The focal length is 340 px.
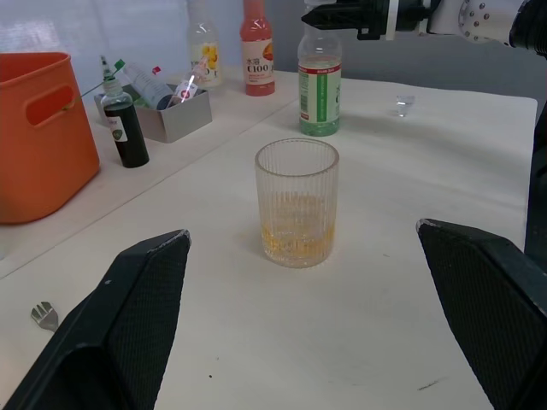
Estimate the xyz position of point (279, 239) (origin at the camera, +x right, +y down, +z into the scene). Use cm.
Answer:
(0.5, 3.0, 28.6)

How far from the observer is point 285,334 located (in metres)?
0.245

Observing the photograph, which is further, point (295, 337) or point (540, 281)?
point (295, 337)

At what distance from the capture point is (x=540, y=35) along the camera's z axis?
0.334m

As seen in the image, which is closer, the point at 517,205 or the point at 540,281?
the point at 540,281

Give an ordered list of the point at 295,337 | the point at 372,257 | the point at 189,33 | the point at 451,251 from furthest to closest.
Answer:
the point at 189,33, the point at 372,257, the point at 295,337, the point at 451,251

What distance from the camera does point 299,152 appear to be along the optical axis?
0.985 feet

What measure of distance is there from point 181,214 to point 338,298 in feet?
0.651

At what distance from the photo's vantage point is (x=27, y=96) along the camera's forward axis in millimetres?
332

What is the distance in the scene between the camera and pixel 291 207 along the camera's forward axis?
0.263 metres

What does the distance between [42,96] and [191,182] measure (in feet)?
0.599

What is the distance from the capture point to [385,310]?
25.6 centimetres

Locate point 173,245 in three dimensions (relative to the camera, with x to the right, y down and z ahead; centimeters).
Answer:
(-2.6, 1.1, 8.8)

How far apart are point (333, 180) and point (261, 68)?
1.548 feet

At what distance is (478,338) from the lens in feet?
0.238

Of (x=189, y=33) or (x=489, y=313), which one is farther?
(x=189, y=33)

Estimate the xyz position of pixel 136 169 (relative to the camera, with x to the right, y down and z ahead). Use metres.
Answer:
(-0.191, -0.049, 0.468)

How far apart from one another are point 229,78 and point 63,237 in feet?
1.900

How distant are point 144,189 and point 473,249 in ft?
1.342

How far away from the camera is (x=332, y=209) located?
284 mm

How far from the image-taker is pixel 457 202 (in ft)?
1.177

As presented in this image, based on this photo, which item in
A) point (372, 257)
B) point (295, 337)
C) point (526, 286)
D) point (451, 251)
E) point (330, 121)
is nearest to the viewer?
point (526, 286)

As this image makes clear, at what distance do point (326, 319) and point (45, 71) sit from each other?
0.370 m
